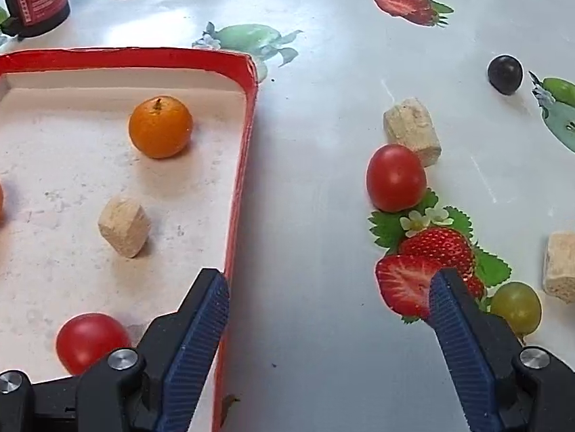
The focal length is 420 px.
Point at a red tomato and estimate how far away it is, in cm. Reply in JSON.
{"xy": [395, 171], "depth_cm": 20.5}
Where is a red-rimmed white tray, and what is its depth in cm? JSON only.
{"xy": [42, 119], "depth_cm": 22.9}
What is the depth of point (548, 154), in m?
0.264
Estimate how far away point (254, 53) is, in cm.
29.1
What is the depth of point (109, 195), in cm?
20.3
